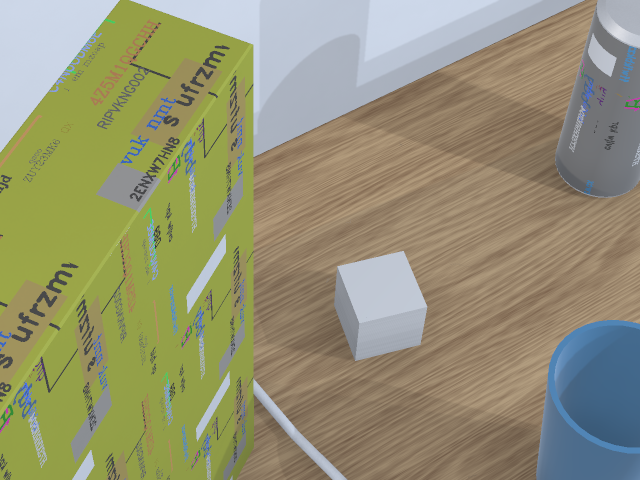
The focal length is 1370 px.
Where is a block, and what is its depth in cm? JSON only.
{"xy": [379, 305], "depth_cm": 72.5}
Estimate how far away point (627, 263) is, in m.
0.794
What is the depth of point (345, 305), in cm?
74.1
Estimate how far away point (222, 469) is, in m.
0.665
